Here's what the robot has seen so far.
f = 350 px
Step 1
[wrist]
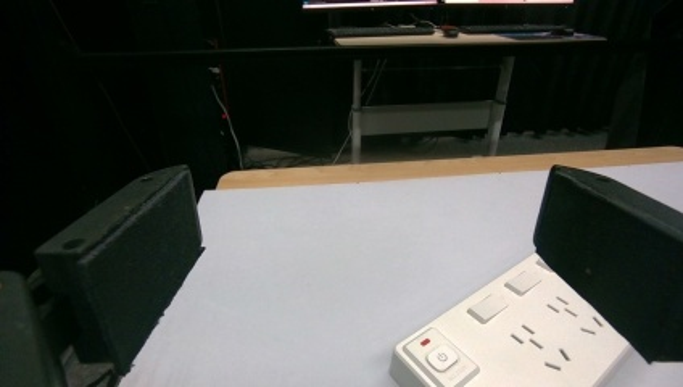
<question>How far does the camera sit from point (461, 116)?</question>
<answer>1.95 m</answer>
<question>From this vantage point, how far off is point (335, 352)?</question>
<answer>0.25 m</answer>
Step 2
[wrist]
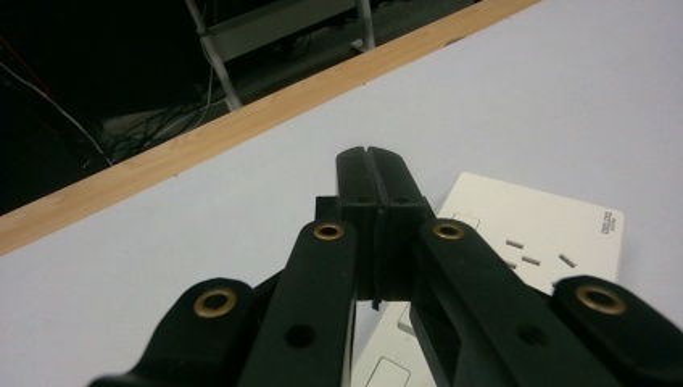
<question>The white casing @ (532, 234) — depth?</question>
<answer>0.18 m</answer>
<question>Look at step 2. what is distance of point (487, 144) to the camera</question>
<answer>0.27 m</answer>
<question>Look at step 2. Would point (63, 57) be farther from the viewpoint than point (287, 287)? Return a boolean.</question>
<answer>True</answer>
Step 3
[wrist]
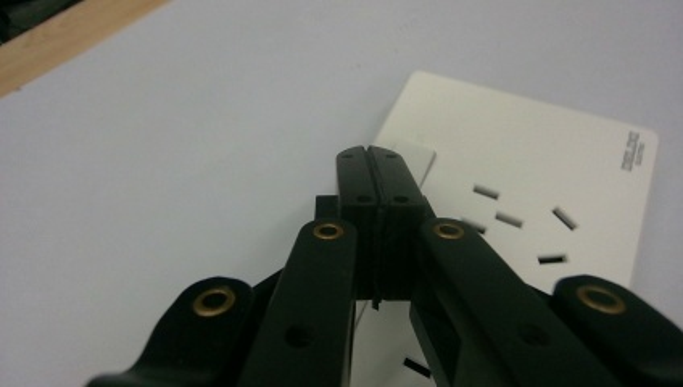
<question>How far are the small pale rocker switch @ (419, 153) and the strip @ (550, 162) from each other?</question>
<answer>0.04 m</answer>
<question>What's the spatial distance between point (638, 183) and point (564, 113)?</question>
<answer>0.03 m</answer>
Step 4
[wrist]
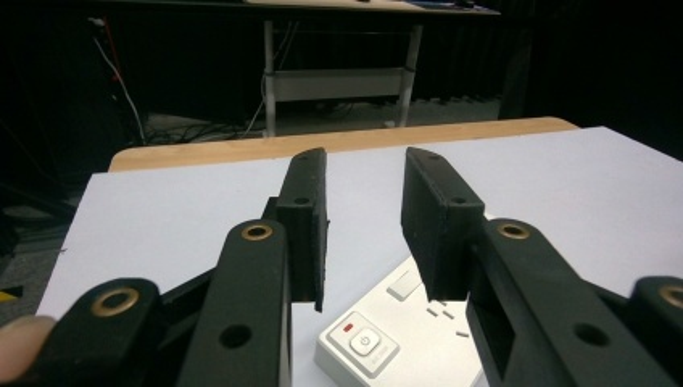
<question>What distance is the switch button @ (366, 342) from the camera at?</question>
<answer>0.22 m</answer>
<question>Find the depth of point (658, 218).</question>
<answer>0.41 m</answer>
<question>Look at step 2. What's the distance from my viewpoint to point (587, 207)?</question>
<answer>0.19 m</answer>
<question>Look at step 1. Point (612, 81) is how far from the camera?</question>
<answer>2.44 m</answer>
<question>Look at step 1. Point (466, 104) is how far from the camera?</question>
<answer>1.91 m</answer>
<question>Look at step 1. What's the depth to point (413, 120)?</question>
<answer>1.93 m</answer>
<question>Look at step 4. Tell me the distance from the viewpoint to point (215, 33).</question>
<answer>1.76 m</answer>
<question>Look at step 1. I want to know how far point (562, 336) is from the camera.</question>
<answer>0.23 m</answer>
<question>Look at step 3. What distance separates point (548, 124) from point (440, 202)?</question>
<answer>0.05 m</answer>
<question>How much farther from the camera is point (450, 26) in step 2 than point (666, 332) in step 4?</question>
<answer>0.41 m</answer>
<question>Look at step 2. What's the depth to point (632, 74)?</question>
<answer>0.30 m</answer>
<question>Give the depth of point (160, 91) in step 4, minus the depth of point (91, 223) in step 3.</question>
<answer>1.73 m</answer>
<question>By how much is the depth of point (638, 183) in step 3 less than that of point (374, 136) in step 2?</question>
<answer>0.19 m</answer>
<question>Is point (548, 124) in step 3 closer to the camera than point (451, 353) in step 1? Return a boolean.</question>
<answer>True</answer>
